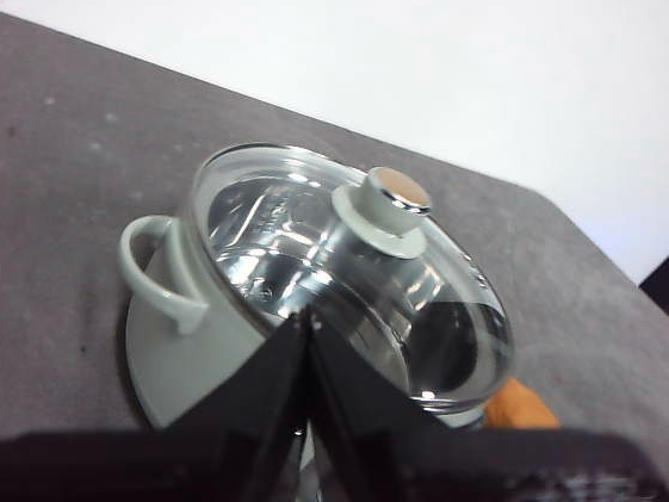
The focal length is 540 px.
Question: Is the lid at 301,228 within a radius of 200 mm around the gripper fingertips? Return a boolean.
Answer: false

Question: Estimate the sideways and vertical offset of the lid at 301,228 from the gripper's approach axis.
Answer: left 4 mm / down 92 mm

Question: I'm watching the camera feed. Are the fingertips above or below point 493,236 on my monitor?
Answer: below

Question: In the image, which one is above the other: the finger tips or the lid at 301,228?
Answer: the lid at 301,228

